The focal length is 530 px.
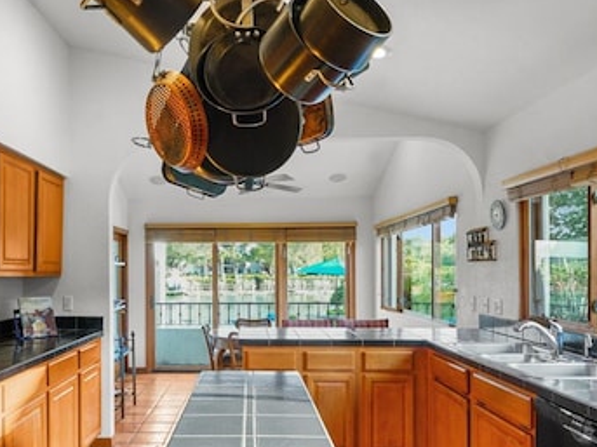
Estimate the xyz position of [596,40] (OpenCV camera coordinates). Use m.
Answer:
(1.34, -0.82, 2.68)

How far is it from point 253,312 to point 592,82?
5159 millimetres

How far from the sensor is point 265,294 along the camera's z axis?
285 inches

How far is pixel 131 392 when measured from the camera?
5531 millimetres

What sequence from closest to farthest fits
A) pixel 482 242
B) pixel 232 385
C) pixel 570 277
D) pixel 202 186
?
pixel 202 186, pixel 232 385, pixel 570 277, pixel 482 242

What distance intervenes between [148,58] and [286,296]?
4.03 metres

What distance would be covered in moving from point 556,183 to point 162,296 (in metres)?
5.07

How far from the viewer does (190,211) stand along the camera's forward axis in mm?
6936

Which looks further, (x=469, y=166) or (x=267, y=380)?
(x=469, y=166)

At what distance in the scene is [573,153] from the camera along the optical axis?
3116 mm

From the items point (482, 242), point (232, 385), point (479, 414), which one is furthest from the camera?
point (482, 242)

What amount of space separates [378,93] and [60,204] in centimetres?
246

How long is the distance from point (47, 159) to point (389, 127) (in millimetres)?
2475

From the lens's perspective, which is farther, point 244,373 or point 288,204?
point 288,204

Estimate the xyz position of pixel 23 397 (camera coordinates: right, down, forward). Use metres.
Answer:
(-1.41, 0.89, 2.54)

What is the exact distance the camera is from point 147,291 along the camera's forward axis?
674 centimetres

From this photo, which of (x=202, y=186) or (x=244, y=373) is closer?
(x=202, y=186)

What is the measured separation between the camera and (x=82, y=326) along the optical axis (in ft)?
12.6

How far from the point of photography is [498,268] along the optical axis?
3.94 m

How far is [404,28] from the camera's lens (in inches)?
115

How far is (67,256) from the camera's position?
12.8ft

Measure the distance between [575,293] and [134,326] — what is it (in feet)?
16.8

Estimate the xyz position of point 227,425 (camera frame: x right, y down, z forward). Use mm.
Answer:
(-227, 634, 1616)
